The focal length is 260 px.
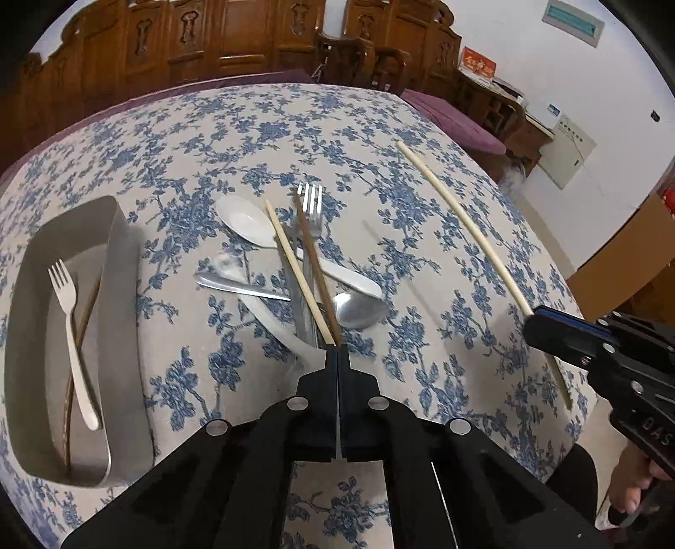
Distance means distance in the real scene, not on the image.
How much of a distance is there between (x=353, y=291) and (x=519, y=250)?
0.26 metres

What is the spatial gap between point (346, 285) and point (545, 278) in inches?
11.58

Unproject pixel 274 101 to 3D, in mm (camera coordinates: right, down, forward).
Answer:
(-116, -341, 379)

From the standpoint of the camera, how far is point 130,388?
11.3 centimetres

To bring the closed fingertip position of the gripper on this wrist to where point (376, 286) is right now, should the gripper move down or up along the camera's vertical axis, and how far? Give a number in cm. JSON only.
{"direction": "up", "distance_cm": 3.6}

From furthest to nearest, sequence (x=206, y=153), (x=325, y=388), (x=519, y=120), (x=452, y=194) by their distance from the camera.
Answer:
(x=519, y=120) > (x=452, y=194) > (x=206, y=153) > (x=325, y=388)

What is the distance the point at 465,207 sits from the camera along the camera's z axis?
1.002 feet

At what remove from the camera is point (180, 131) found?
289 millimetres

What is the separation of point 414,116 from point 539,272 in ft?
1.38

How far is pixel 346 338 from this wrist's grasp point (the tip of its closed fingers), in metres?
0.05

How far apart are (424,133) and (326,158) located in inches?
10.36

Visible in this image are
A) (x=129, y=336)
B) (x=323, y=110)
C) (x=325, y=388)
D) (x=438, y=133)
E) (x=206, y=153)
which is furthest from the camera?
(x=438, y=133)

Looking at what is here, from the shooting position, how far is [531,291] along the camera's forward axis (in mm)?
253

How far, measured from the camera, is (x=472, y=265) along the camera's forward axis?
248 mm

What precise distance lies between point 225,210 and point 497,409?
296 millimetres

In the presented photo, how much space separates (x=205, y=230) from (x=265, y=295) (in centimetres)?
8.8

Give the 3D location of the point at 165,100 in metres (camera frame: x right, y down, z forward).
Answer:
(-0.373, -0.406, 0.358)

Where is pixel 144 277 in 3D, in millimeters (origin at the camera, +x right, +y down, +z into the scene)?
(-158, -8, 170)

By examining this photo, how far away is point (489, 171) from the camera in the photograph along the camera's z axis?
954 millimetres

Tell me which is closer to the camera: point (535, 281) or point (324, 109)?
point (535, 281)

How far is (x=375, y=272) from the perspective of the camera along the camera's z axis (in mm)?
216

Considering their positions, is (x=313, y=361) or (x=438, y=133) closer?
(x=313, y=361)

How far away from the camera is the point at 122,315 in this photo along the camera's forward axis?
12.9 centimetres

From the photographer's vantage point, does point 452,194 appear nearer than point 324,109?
Yes

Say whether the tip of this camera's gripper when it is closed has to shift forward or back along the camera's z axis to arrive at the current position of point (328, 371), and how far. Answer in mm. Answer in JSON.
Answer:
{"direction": "back", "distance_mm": 30}

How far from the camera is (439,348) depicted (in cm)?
19.1

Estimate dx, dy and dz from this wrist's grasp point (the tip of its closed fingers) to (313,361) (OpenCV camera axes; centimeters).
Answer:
(-1.5, 1.3, 3.3)
